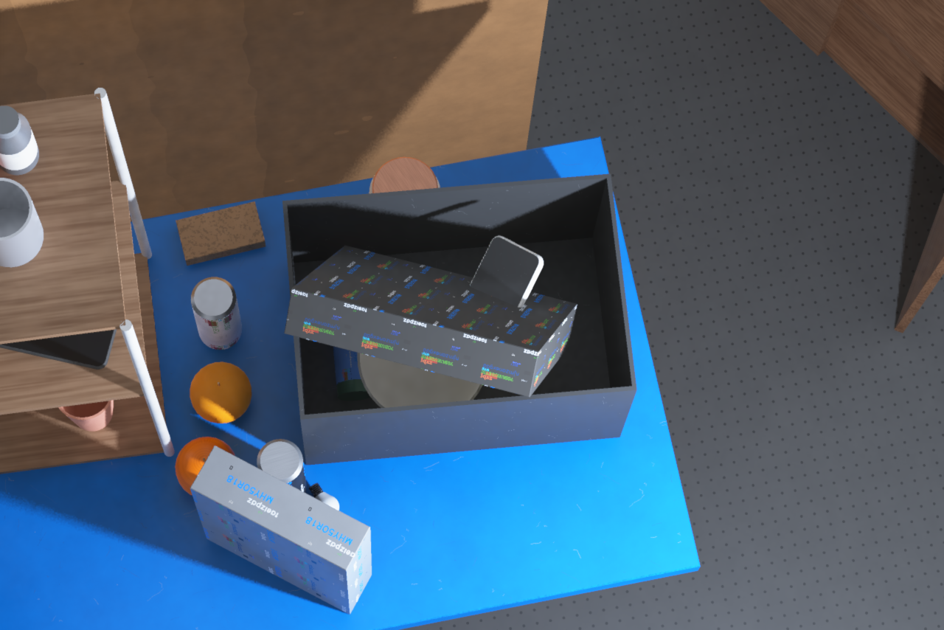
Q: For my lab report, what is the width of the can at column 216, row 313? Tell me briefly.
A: The physical width of the can at column 216, row 313 comes out to 0.05 m.
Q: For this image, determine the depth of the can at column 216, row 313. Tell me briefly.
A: The distance from the camera to the can at column 216, row 313 is 2.97 m.
